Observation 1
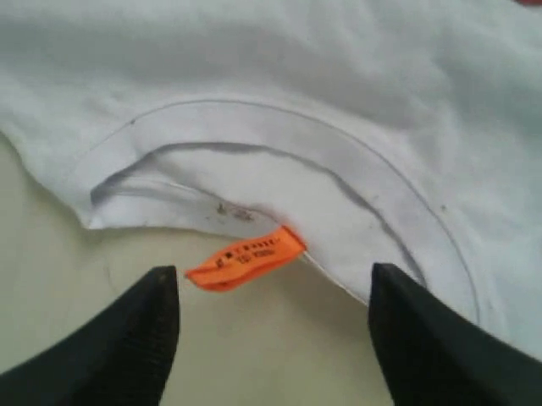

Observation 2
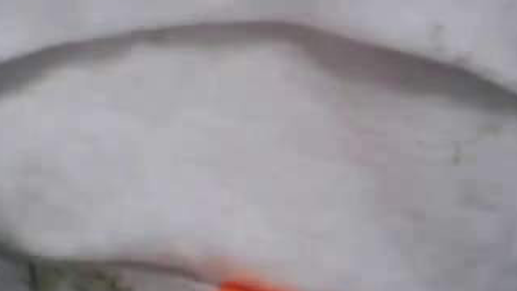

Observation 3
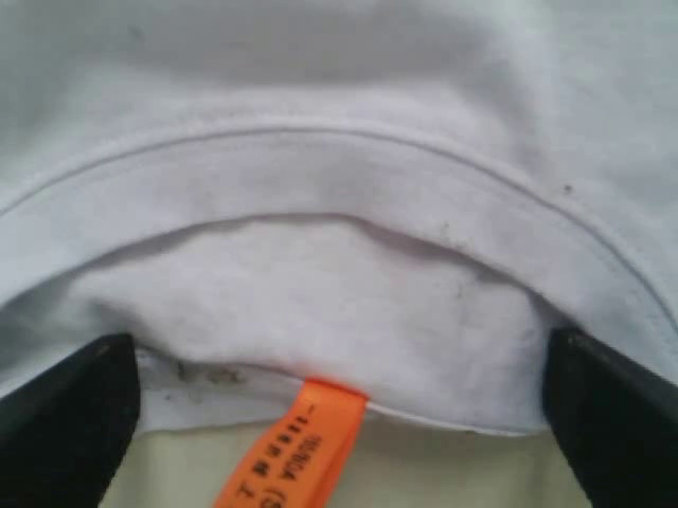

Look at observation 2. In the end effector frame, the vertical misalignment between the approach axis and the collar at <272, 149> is 0.02 meters up.
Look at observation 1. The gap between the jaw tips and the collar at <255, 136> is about 0.09 meters.
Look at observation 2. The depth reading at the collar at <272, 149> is 0.11 meters.
